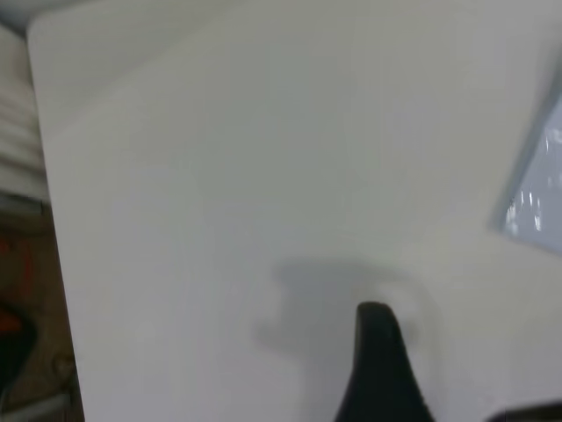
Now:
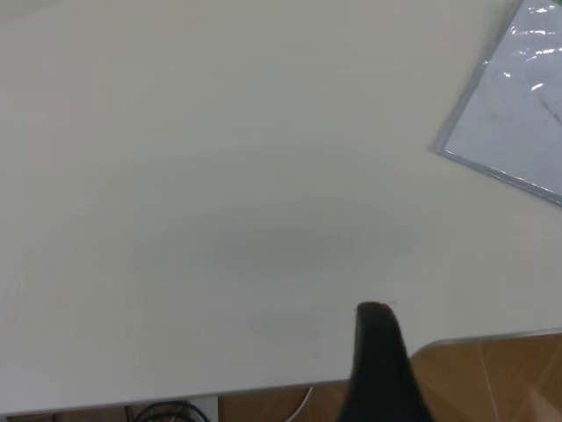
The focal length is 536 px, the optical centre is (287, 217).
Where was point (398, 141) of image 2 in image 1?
[454, 222]
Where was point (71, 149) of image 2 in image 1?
[158, 266]
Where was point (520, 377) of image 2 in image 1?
out of view
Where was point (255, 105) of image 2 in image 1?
[312, 198]
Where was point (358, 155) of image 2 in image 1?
[417, 241]
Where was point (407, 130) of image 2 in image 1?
[461, 209]
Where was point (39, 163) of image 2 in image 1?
[135, 282]
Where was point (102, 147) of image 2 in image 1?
[184, 260]
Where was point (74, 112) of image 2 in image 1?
[150, 227]
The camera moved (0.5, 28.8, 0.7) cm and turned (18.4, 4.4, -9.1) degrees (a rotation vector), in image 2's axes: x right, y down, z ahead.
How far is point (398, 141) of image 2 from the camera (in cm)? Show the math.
Match in image 1: (454, 222)
Lens distortion: small
Without the rotation = (454, 222) rotated by (-18.4, -4.4, 9.1) degrees = (402, 423)
Disparity in y = 423 - 141 = 282 px
Pixels from centre = 423 - 217 = 206 px
Depth = (focal length * move down - pixels from centre * move ahead) / disparity = (536 * 28.8 - 206 * 0.7) / 282 = (15436.8 - 144.2) / 282 = 15292.6 / 282 = 54.2 cm
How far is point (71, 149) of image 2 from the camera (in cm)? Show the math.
Match in image 1: (158, 266)
Lens distortion: small
Without the rotation = (158, 266) rotated by (-18.4, -4.4, 9.1) degrees = (79, 426)
Disparity in y = 426 - 149 = 277 px
Pixels from centre = 426 - 217 = 209 px
Depth = (focal length * move down - pixels from centre * move ahead) / disparity = (536 * 28.8 - 209 * 0.7) / 277 = (15436.8 - 146.3) / 277 = 15290.5 / 277 = 55.2 cm
